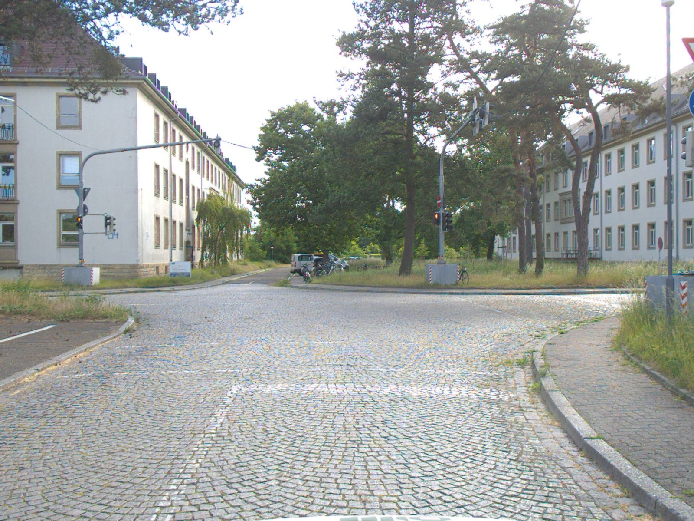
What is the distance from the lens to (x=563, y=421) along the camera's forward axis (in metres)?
6.82

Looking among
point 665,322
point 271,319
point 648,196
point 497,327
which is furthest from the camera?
point 648,196

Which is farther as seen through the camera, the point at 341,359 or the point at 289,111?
the point at 289,111

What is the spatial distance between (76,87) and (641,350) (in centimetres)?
1653

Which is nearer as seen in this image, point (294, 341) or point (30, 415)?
point (30, 415)

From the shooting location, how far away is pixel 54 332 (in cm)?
1407

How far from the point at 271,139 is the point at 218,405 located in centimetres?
4638

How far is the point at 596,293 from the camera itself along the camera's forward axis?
28.5m

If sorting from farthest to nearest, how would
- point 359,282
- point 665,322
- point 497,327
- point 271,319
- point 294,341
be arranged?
1. point 359,282
2. point 271,319
3. point 497,327
4. point 294,341
5. point 665,322

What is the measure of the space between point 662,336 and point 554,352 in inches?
78.5

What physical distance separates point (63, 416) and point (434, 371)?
4767 millimetres

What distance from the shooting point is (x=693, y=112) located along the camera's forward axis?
11.6 m

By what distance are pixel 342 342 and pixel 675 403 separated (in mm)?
6582

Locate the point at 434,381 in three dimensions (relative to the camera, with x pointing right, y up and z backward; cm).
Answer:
(110, -145, -880)

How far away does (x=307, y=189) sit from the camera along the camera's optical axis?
54.5m

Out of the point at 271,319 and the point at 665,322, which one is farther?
the point at 271,319

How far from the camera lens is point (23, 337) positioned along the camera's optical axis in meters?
13.2

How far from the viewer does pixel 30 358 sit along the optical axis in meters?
11.1

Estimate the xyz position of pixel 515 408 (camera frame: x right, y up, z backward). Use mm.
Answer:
(1785, -1489, -7401)

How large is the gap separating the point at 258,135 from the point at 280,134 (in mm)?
2656

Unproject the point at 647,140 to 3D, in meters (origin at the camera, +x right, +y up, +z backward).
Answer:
(26.23, 10.00, -60.59)

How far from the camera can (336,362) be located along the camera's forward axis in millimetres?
10144

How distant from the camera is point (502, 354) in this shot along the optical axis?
11.4 m
